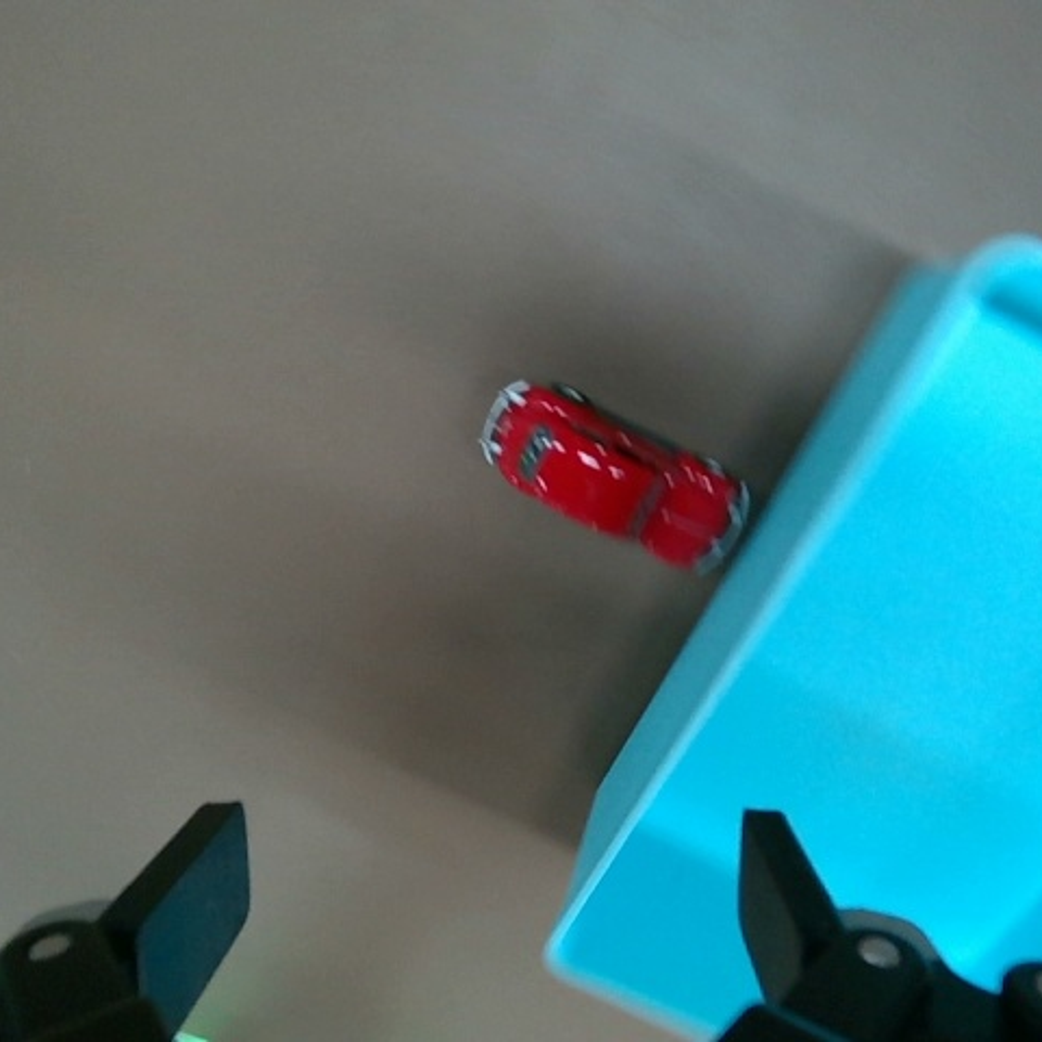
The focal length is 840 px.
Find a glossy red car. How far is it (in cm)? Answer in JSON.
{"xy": [611, 476], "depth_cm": 33.8}
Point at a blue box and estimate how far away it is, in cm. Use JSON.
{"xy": [964, 661], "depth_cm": 38.4}
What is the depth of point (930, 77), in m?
0.306
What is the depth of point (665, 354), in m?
0.354
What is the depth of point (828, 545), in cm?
37.5
